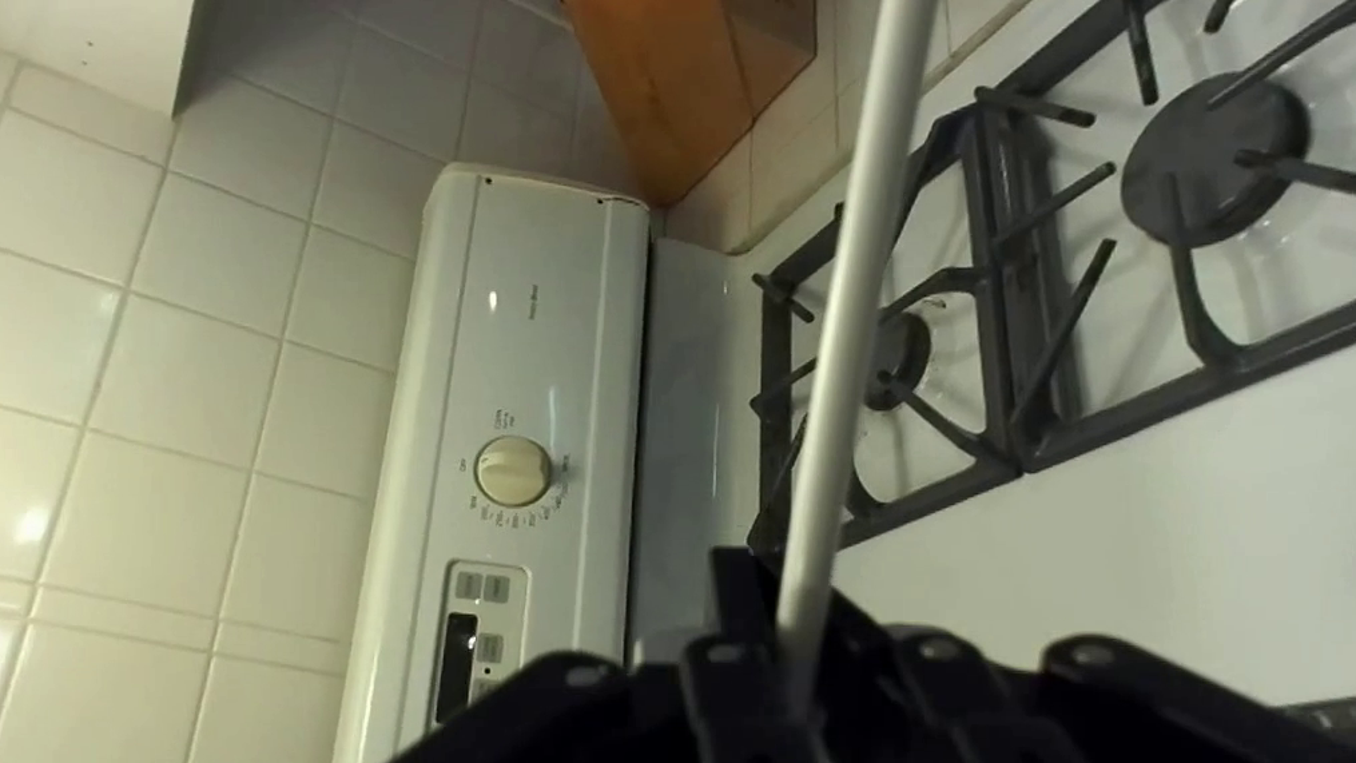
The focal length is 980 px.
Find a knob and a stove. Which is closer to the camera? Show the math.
Knob: pixel (513, 465), depth ≈ 67.1 cm
Stove: pixel (1166, 238), depth ≈ 46.9 cm
Depths: 46.9 < 67.1
Closer: stove
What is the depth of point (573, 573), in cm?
65.8
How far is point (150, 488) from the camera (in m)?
0.650
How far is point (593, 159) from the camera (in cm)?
89.9
